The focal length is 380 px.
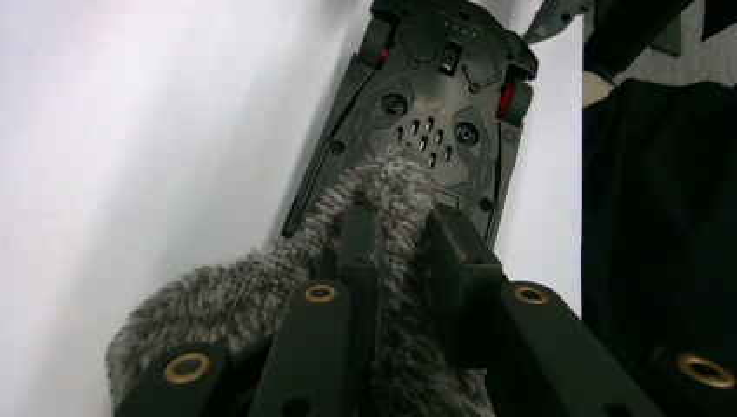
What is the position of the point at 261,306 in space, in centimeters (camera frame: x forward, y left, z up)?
(8.7, 2.5, -2.3)

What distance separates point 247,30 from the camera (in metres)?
0.17

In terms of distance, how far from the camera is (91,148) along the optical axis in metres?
0.14

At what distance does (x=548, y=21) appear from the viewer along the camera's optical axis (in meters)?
0.14

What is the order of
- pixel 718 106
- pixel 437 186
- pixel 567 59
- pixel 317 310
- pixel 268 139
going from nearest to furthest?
pixel 317 310, pixel 437 186, pixel 268 139, pixel 567 59, pixel 718 106

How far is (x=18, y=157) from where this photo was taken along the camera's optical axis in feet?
0.45

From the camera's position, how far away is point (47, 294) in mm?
127

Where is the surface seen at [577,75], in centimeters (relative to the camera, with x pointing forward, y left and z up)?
(19.2, -10.7, 6.8)

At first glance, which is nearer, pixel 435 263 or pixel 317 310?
pixel 317 310

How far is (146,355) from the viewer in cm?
8.6

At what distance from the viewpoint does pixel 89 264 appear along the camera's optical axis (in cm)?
13.2

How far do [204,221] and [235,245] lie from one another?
0.050 ft

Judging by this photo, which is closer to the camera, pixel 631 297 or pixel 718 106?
pixel 631 297

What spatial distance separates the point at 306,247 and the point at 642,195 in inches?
9.47

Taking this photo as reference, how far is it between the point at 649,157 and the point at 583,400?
0.27 metres

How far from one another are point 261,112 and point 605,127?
0.26 meters

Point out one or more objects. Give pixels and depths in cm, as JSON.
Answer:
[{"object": "grey fuzzy cloth", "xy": [261, 294], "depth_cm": 8.7}]

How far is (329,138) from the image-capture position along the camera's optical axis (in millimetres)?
119
